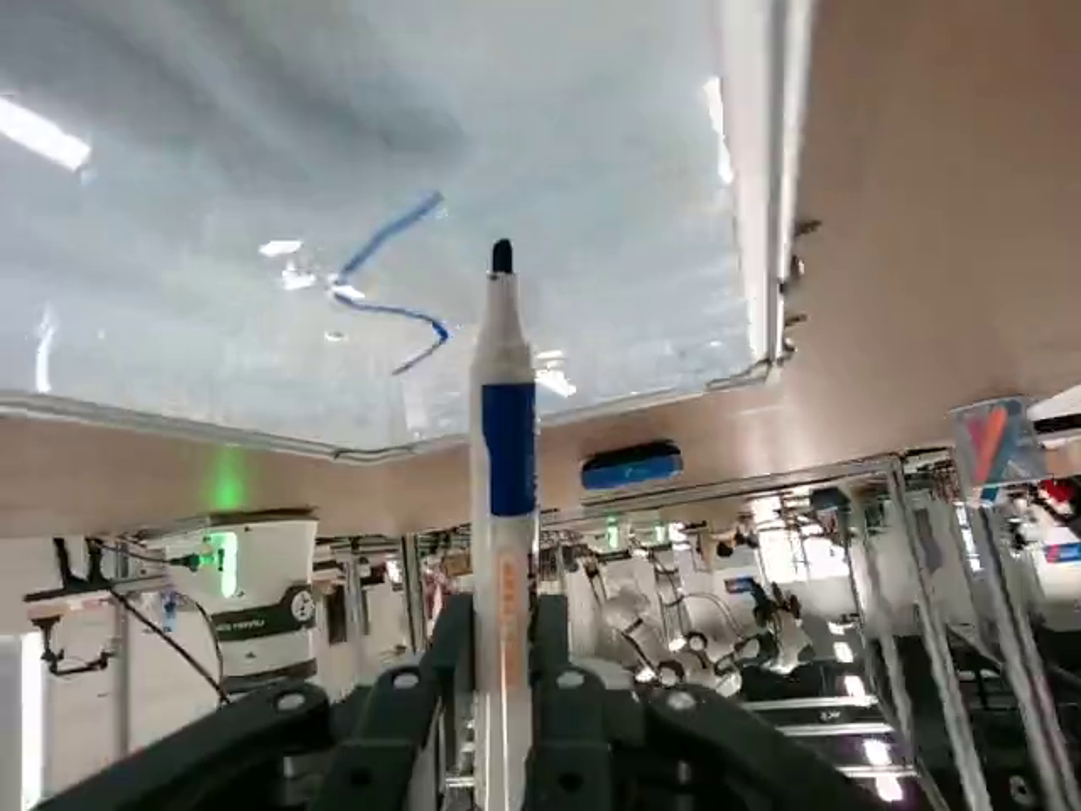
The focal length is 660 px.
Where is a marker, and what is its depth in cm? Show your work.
Position in the image: (500, 375)
Endpoints: (473, 525), (535, 525)
Size in the image = 535 - 473 = 62 px
Physical size: about 1.3 cm
Depth = focal length * physical size / size in the image = 660 * 1.3 / 62 = 13.8 cm
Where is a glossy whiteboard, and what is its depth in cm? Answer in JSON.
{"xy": [220, 164], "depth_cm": 13.3}
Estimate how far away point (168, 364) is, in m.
0.24
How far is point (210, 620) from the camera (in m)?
0.82
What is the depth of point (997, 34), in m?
0.14
